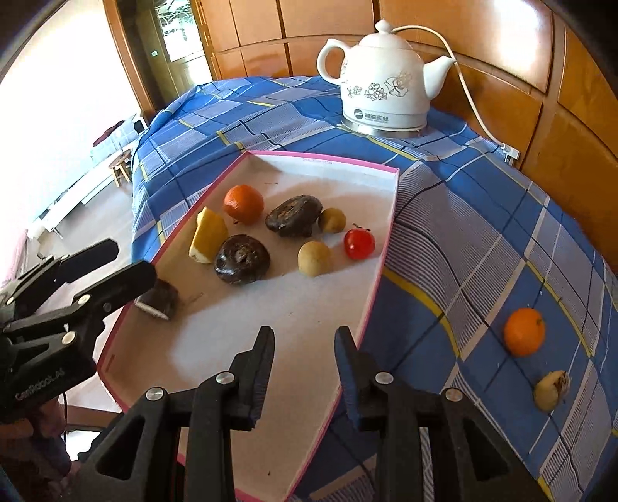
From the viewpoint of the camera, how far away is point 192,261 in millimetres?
217

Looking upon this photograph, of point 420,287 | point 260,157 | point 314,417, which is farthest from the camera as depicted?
point 260,157

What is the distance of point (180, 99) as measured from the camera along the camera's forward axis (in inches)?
23.02

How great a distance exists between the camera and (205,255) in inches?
7.73

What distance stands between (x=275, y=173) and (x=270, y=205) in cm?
6.0

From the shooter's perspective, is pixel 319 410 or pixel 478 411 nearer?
pixel 478 411

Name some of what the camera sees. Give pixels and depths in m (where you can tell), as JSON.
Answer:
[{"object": "yellow wedge", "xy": [208, 235], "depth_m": 0.196}, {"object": "blue plaid cloth", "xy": [443, 216], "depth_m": 0.209}, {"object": "pink-rimmed tray", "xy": [386, 231]}]

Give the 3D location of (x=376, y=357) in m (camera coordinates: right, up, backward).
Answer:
(0.051, -0.061, -0.152)

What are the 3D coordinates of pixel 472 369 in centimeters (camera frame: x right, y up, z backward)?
(13.1, -7.7, -13.8)

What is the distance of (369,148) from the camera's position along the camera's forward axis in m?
0.29

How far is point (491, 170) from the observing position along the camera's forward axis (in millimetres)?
252

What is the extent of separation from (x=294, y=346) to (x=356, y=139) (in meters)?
0.30

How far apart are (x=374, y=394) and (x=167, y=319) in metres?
0.18

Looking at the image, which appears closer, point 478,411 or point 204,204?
point 478,411

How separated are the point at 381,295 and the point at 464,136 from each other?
384 mm

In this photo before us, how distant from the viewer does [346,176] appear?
0.24 metres

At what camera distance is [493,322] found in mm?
154

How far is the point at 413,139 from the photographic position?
1.001ft
